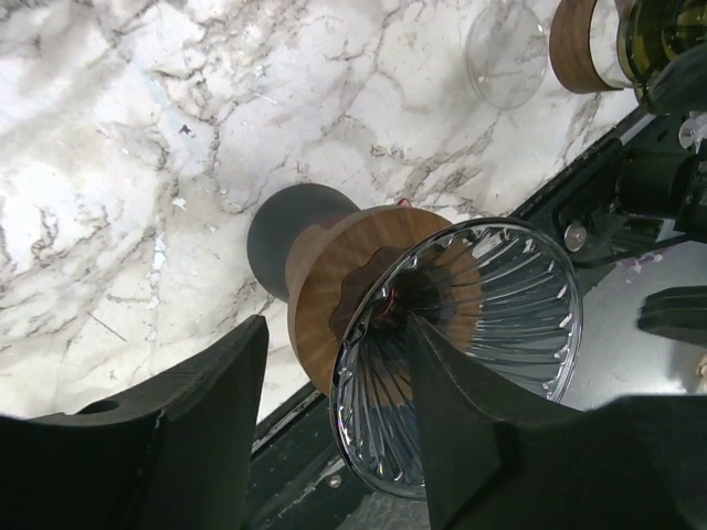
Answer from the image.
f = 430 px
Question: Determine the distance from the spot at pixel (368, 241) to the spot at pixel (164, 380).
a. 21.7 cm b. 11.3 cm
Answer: b

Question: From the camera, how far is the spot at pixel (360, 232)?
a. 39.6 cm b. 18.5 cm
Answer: b

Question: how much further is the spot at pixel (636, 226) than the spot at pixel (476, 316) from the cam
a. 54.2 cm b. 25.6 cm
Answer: b

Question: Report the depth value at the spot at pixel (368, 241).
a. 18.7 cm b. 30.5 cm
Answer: a

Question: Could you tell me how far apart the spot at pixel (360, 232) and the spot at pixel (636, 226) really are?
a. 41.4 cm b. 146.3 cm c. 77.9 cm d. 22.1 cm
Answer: a

